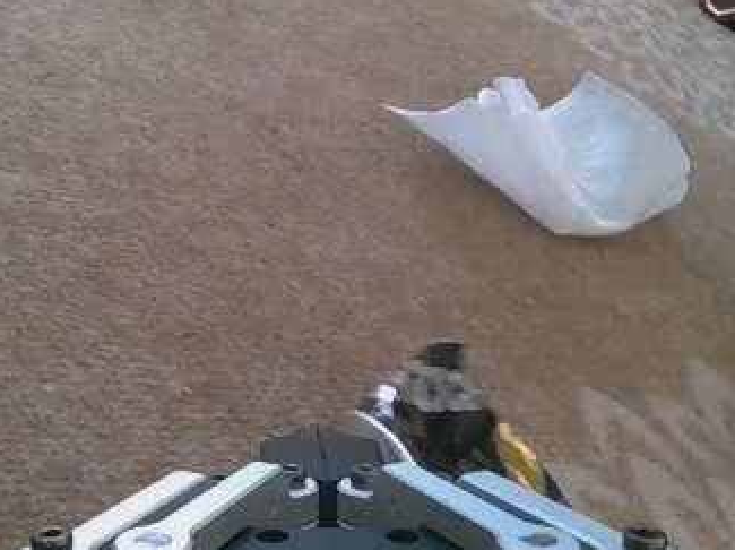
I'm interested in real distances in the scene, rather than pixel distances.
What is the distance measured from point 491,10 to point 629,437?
41.0 centimetres

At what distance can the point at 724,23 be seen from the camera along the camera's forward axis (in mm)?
1048

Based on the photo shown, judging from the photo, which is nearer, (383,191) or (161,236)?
(161,236)

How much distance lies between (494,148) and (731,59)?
0.596 m

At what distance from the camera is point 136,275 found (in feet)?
1.008

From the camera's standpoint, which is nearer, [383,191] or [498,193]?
[383,191]

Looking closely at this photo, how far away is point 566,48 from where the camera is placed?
0.716 m

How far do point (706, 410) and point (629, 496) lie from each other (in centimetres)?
9.7

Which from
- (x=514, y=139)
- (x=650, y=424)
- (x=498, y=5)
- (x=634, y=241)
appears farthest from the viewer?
(x=498, y=5)

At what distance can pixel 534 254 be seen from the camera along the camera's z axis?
45.7 cm

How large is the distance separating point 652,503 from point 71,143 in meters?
0.270

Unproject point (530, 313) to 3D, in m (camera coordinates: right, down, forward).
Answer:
(0.073, 0.017, 0.416)

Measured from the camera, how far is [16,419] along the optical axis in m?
0.243

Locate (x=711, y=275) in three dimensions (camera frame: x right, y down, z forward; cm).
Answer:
(20.1, 0.0, 54.5)

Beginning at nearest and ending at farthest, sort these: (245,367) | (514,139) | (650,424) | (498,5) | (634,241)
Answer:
(245,367)
(650,424)
(514,139)
(634,241)
(498,5)

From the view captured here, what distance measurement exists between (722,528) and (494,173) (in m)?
0.196

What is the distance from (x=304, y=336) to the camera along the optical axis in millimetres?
329

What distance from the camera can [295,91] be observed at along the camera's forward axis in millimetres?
454

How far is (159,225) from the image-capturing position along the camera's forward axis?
33.1 centimetres

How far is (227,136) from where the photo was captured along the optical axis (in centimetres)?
39.5

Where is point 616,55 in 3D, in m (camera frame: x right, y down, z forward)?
(0.208, -0.186, 0.765)

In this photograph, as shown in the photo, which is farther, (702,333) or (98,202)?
(702,333)

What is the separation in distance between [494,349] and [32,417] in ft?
0.665
